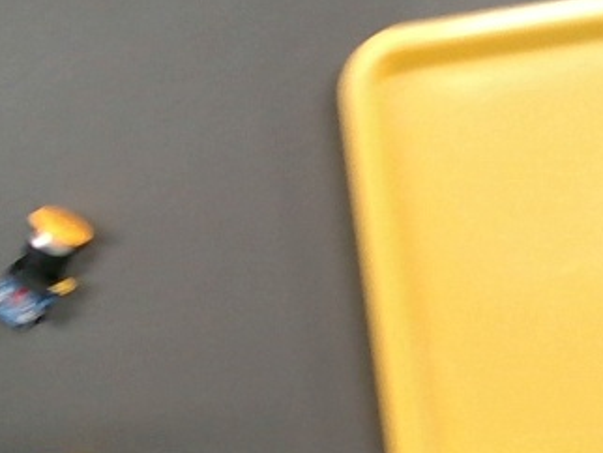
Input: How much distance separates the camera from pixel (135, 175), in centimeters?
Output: Close to 50.0 cm.
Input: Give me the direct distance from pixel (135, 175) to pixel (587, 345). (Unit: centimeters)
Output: It comes to 32.9 cm.
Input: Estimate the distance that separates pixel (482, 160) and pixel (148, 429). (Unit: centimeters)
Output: Close to 29.9 cm.
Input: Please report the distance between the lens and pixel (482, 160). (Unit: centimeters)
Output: 48.5 cm, roughly.
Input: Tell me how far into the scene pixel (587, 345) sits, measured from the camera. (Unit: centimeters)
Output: About 49.1 cm.
